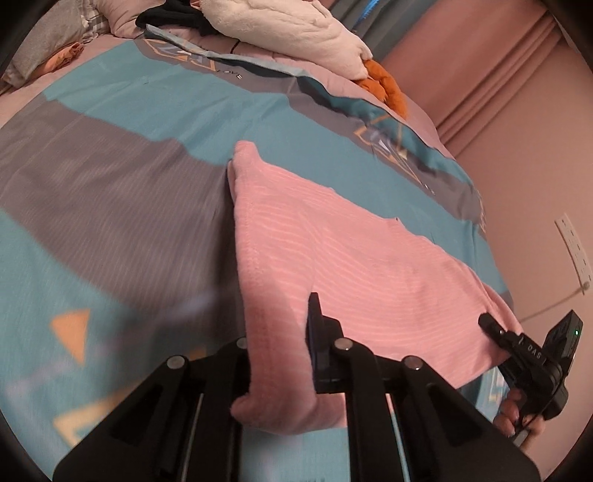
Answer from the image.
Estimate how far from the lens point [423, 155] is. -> 54.7 cm or so.
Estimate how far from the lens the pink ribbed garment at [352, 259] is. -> 18.2 cm or so.
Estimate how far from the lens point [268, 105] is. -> 32.6 cm or so.
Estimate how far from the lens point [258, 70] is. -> 40.9 cm or so.
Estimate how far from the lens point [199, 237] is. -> 16.6 cm or so.
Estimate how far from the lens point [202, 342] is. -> 12.7 cm or so.
